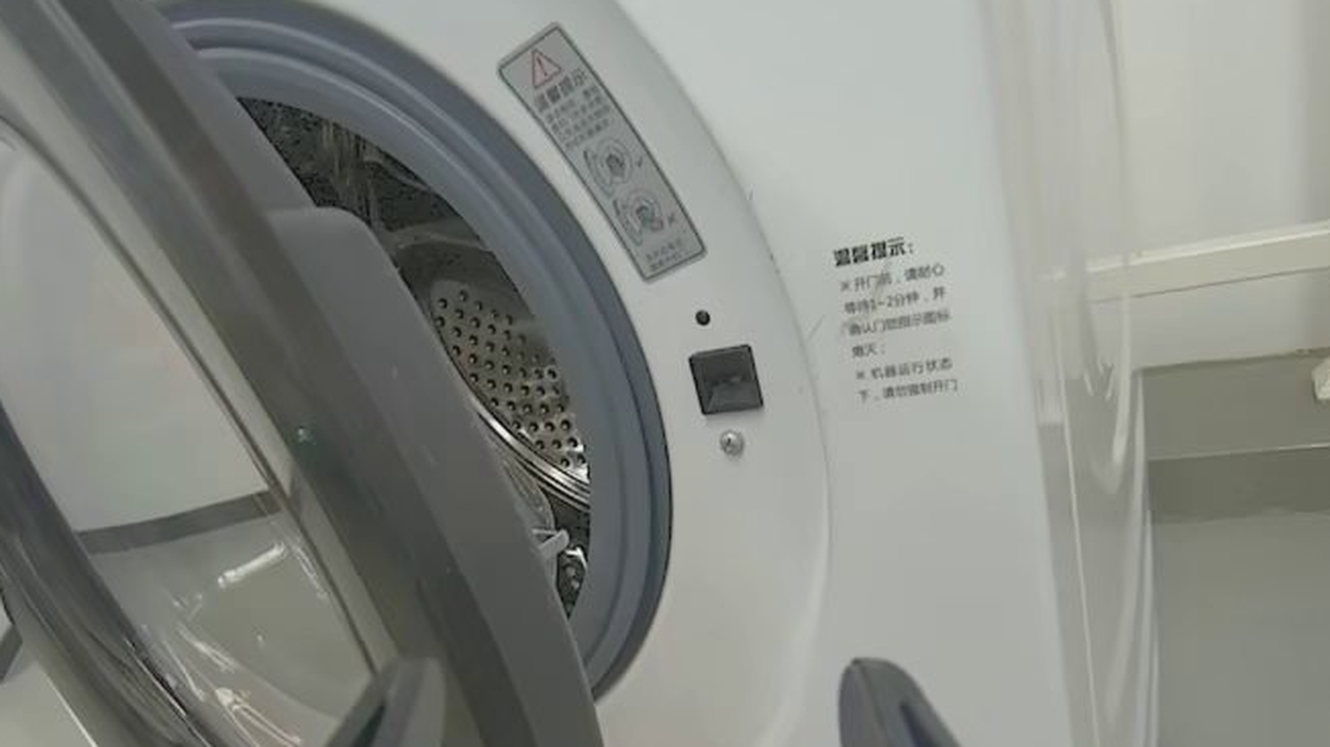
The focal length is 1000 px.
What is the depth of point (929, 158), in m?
0.248
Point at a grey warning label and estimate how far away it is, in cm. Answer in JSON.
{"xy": [570, 101], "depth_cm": 30.0}
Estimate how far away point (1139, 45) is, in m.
0.851
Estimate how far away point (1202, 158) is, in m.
0.879
